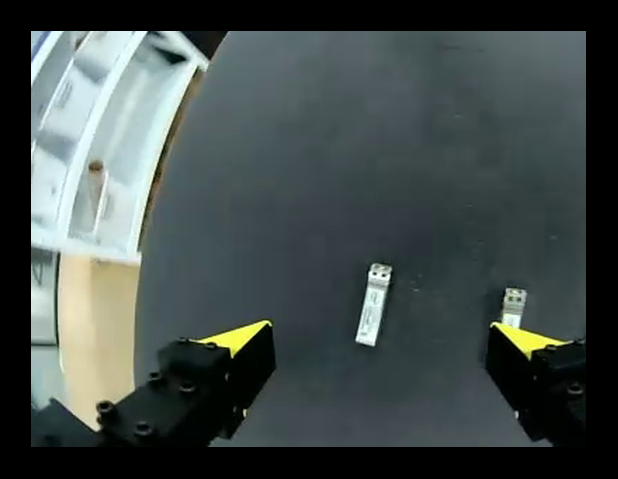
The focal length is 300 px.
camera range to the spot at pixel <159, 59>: 142.0 cm
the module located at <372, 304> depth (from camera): 19.4 cm
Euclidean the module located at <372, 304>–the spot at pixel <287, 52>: 27.2 cm
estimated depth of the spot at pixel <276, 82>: 27.4 cm
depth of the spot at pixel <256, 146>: 26.5 cm
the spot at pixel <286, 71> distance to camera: 27.3 cm
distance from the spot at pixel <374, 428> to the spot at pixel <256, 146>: 25.4 cm
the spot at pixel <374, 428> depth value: 17.8 cm
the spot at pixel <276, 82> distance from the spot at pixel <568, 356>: 31.4 cm
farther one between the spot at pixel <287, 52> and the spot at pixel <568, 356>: The spot at pixel <287, 52>
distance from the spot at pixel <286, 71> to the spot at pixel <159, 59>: 173.4 cm
